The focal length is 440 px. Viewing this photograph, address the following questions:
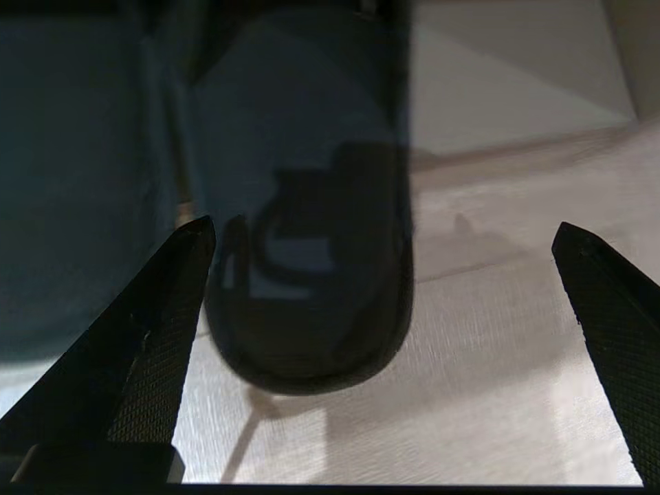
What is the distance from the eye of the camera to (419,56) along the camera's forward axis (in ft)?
0.64

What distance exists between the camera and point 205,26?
163 millimetres

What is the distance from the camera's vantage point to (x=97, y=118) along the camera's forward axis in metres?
0.16

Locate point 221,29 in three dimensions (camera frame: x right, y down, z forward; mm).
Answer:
(-39, -79, 162)

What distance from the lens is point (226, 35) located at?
162 millimetres

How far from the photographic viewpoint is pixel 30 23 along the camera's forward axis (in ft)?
0.54

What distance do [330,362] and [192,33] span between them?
128 millimetres

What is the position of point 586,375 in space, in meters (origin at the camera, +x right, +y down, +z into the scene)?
(0.165, 0.082, 0.272)

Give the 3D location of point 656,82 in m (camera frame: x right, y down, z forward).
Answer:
(0.170, -0.086, 0.219)

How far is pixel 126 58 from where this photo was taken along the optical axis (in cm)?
16.7

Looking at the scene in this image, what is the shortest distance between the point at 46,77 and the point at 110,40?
1.02 inches

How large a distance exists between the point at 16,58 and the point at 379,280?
15.0 cm

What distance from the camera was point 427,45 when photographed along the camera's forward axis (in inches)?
7.74

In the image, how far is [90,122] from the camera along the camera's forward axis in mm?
163

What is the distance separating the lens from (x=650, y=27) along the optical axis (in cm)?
21.8
